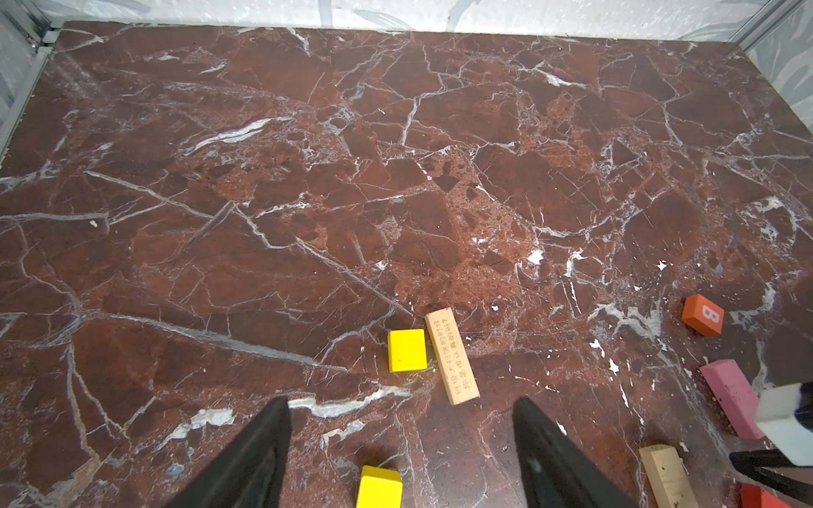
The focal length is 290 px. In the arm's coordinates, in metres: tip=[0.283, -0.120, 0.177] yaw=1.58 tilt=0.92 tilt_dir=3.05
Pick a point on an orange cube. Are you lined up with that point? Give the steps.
Orange cube: at (704, 314)
Spot straight below the gripper: (376, 406)
Error right in the image ≈ 0.343 m
Error up in the image ≈ 0.079 m
Image right, in the arm's axes = (cos(yaw), sin(yaw)) = (cos(1.58), sin(1.58)) = (-0.009, 1.000)
Image up, in the arm's axes = (-sin(yaw), cos(yaw)) = (-1.000, -0.009)
Move = error right · image right + error up · image up = 0.343 · (-0.009, 1.000) + 0.079 · (-1.000, -0.009) = (-0.082, 0.342) m
New position = tip + move = (0.283, -0.120) + (-0.082, 0.342) = (0.201, 0.222) m
Distance to move = √((-0.082)² + 0.342²) = 0.352 m
Lined up (within 0.02 m)? 0.352 ≥ 0.02, so no
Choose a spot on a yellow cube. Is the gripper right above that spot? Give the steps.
Yellow cube: at (382, 487)
Spot straight below the gripper: (376, 406)
Error right in the image ≈ 0.005 m
Error up in the image ≈ -0.048 m
Image right, in the arm's axes = (cos(yaw), sin(yaw)) = (cos(1.58), sin(1.58)) = (-0.009, 1.000)
Image up, in the arm's axes = (-sin(yaw), cos(yaw)) = (-1.000, -0.009)
Move = error right · image right + error up · image up = 0.005 · (-0.009, 1.000) + (-0.048) · (-1.000, -0.009) = (0.048, 0.005) m
New position = tip + move = (0.283, -0.120) + (0.048, 0.005) = (0.331, -0.115) m
Distance to move = √(0.048² + 0.005²) = 0.048 m
Lined up (within 0.02 m)? 0.048 ≥ 0.02, so no
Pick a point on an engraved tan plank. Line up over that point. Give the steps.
Engraved tan plank: at (444, 334)
Spot straight below the gripper: (376, 406)
Error right in the image ≈ 0.060 m
Error up in the image ≈ 0.055 m
Image right, in the arm's axes = (cos(yaw), sin(yaw)) = (cos(1.58), sin(1.58)) = (-0.009, 1.000)
Image up, in the arm's axes = (-sin(yaw), cos(yaw)) = (-1.000, -0.009)
Move = error right · image right + error up · image up = 0.060 · (-0.009, 1.000) + 0.055 · (-1.000, -0.009) = (-0.056, 0.060) m
New position = tip + move = (0.283, -0.120) + (-0.056, 0.060) = (0.227, -0.060) m
Distance to move = √((-0.056)² + 0.060²) = 0.082 m
Lined up before moving (within 0.02 m)? 0.082 ≥ 0.02, so no
